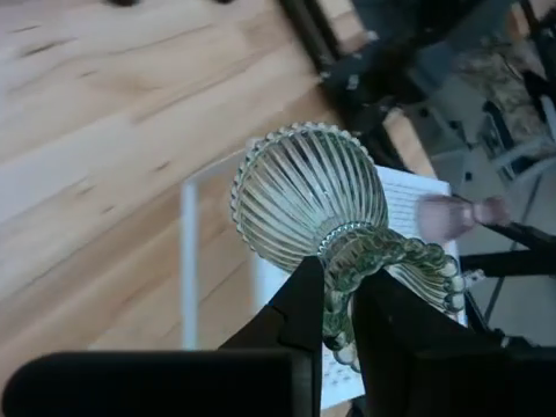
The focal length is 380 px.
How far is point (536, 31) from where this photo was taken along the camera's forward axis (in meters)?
1.68

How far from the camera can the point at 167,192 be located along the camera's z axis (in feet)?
1.43

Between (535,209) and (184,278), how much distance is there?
410.2 cm

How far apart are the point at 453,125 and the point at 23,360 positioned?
262.6 centimetres

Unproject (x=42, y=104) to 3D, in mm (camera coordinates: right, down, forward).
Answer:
(-227, -100, 376)

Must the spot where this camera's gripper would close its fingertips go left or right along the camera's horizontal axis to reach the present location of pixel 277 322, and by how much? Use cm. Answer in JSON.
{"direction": "left", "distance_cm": 1.8}

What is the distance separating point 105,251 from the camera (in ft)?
1.27

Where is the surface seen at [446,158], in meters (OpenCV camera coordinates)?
(1.153, -0.344, 2.487)

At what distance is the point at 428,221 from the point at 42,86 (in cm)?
44.2

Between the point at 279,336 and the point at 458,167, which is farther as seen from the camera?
the point at 458,167

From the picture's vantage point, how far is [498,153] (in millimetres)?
2048

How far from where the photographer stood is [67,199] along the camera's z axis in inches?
14.74

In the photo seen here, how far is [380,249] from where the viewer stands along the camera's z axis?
98mm

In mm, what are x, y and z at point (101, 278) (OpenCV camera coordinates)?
(-173, 69, 379)

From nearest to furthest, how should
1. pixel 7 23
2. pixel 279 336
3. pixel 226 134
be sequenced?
pixel 279 336
pixel 7 23
pixel 226 134

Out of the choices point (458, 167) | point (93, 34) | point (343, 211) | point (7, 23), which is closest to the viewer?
point (343, 211)

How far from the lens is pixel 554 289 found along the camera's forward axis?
331.3 centimetres

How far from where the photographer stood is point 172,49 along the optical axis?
474 millimetres

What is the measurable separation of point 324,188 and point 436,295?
4.8 cm

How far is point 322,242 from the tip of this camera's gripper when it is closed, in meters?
0.01

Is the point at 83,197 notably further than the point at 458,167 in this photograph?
No

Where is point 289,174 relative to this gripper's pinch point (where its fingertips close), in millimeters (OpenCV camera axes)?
(-14, -32, 19)

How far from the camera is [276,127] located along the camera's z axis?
556 millimetres

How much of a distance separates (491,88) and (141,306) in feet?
7.42

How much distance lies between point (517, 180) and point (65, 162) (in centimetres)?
232.2

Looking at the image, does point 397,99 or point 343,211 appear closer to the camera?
point 343,211

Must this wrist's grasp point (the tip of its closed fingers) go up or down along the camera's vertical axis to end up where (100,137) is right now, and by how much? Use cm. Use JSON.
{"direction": "up", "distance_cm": 9.4}
